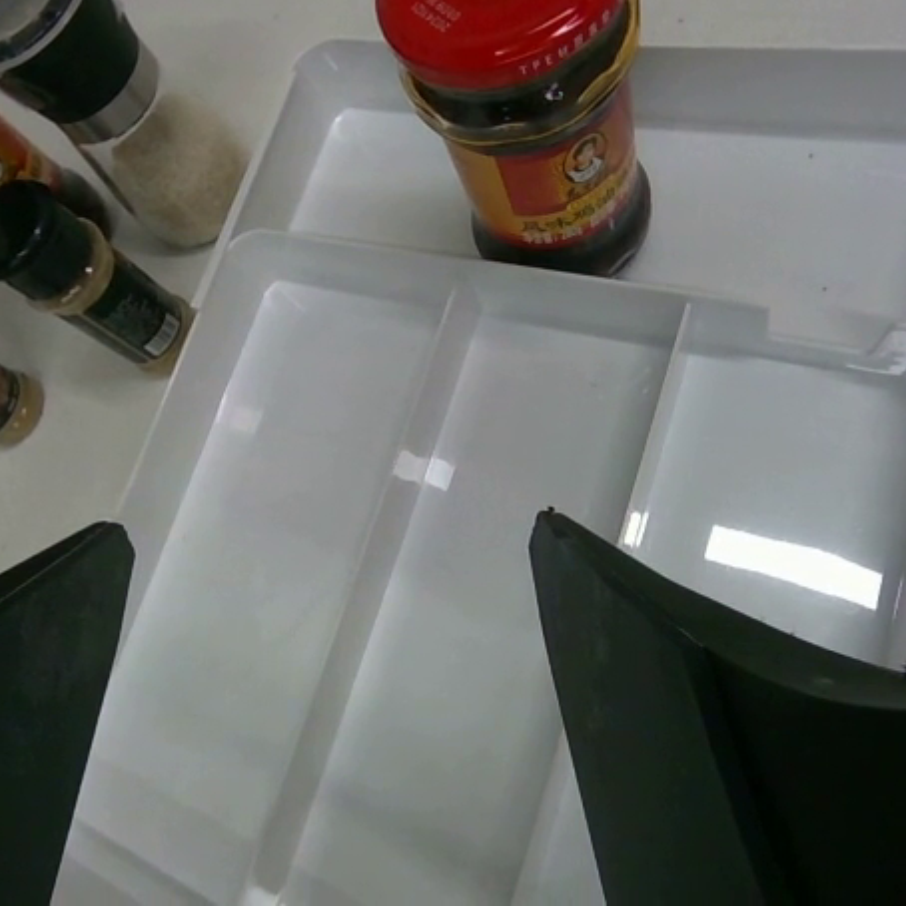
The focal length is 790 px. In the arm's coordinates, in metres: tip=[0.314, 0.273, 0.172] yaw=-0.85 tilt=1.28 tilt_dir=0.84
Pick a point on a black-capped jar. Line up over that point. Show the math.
Black-capped jar: at (52, 256)
Spot straight below the gripper: (500, 635)
Error right in the image ≈ -0.135 m
Error up in the image ≈ 0.134 m
Image right, in the arm's axes = (cos(yaw), sin(yaw)) = (cos(-0.85), sin(-0.85)) = (0.660, -0.751)
Image up, in the arm's axes = (-sin(yaw), cos(yaw)) = (0.751, 0.660)
Move = error right × image right + error up × image up = -0.135 × (0.660, -0.751) + 0.134 × (0.751, 0.660) = (0.012, 0.190) m
Target = tip + move = (0.314, 0.273) + (0.012, 0.190) = (0.326, 0.463) m
Distance to move = √(0.012² + 0.190²) = 0.190 m
Already lined up (within 0.02 m)? 0.190 ≥ 0.02, so no
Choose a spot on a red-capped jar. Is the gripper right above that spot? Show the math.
Red-capped jar: at (513, 42)
Spot straight below the gripper: (500, 635)
Error right in the image ≈ 0.043 m
Error up in the image ≈ 0.122 m
Image right, in the arm's axes = (cos(yaw), sin(yaw)) = (cos(-0.85), sin(-0.85)) = (0.660, -0.751)
Image up, in the arm's axes = (-sin(yaw), cos(yaw)) = (0.751, 0.660)
Move = error right × image right + error up × image up = 0.043 × (0.660, -0.751) + 0.122 × (0.751, 0.660) = (0.120, 0.048) m
Target = tip + move = (0.314, 0.273) + (0.120, 0.048) = (0.434, 0.321) m
Distance to move = √(0.120² + 0.048²) = 0.129 m
Lined up (within 0.02 m)? 0.129 ≥ 0.02, so no
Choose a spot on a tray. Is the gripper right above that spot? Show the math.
Tray: at (332, 721)
Spot straight below the gripper: (500, 635)
Error right in the image ≈ -0.063 m
Error up in the image ≈ -0.027 m
Image right, in the arm's axes = (cos(yaw), sin(yaw)) = (cos(-0.85), sin(-0.85)) = (0.660, -0.751)
Image up, in the arm's axes = (-sin(yaw), cos(yaw)) = (0.751, 0.660)
Move = error right × image right + error up × image up = -0.063 × (0.660, -0.751) + (-0.027) × (0.751, 0.660) = (-0.062, 0.029) m
Target = tip + move = (0.314, 0.273) + (-0.062, 0.029) = (0.252, 0.302) m
Distance to move = √((-0.062)² + 0.029²) = 0.068 m
Lined up (within 0.02 m)? 0.068 ≥ 0.02, so no
